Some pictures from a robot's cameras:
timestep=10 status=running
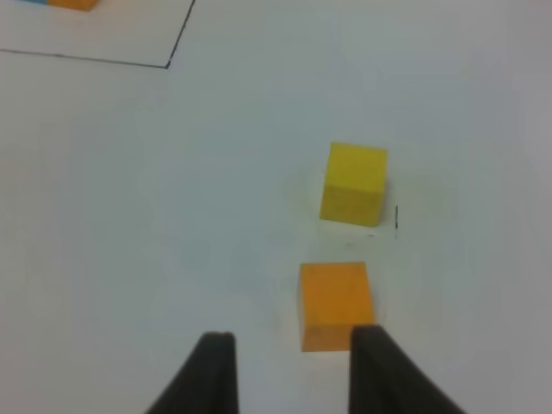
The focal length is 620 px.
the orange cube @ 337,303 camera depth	36.1 cm
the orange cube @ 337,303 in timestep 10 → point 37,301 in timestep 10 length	19.0 cm
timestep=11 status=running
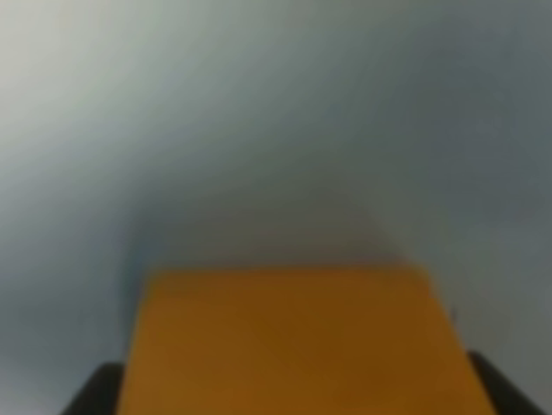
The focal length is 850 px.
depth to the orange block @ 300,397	9.8 cm
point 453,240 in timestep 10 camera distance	43.8 cm
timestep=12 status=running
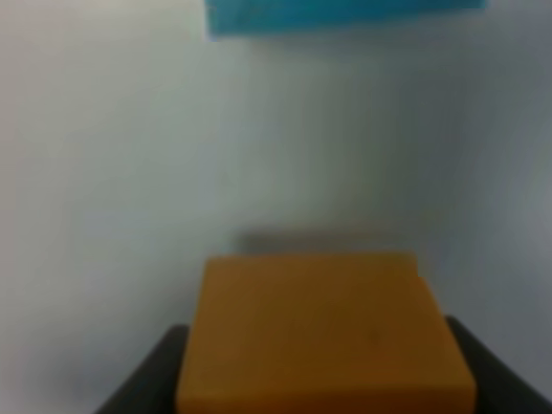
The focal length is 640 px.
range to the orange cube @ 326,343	10.0 cm
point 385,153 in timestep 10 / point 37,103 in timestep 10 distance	28.5 cm
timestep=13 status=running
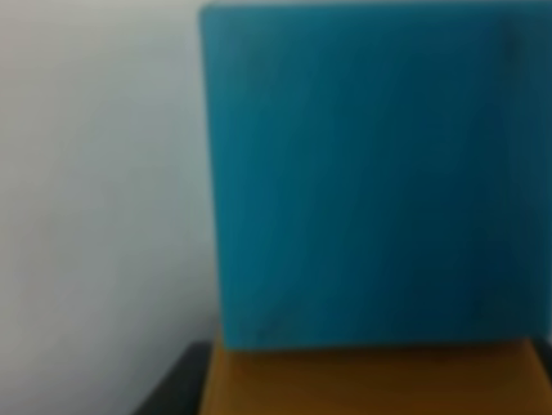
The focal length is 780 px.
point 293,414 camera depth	8.8 cm
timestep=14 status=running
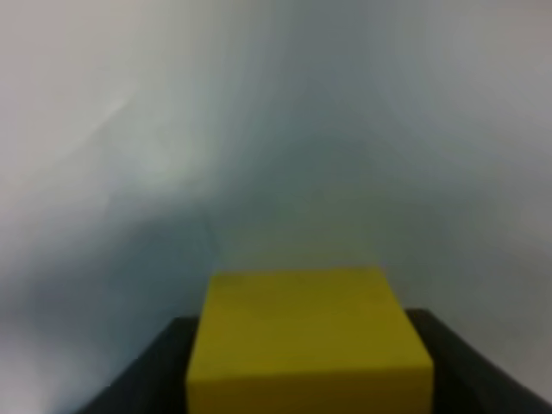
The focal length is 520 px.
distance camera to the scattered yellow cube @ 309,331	10.0 cm
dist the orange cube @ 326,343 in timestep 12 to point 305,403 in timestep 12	1.1 cm
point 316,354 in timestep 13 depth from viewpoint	9.7 cm
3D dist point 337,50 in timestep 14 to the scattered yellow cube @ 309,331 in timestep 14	5.7 cm
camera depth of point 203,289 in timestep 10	40.4 cm
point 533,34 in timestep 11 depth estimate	11.5 cm
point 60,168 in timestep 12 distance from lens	13.4 cm
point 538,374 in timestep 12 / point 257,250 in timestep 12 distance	6.3 cm
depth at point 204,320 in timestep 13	13.4 cm
